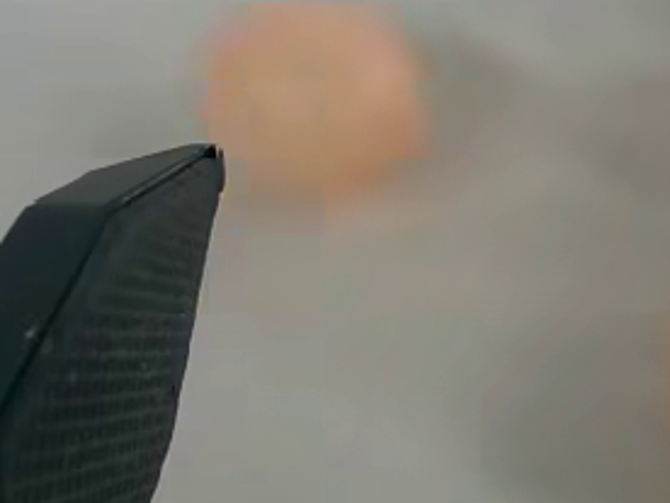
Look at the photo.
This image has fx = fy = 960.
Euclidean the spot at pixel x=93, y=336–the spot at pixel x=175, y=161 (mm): 26
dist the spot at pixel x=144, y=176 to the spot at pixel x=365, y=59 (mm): 102
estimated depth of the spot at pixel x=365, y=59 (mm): 183
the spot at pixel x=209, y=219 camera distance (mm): 102
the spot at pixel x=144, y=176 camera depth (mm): 88
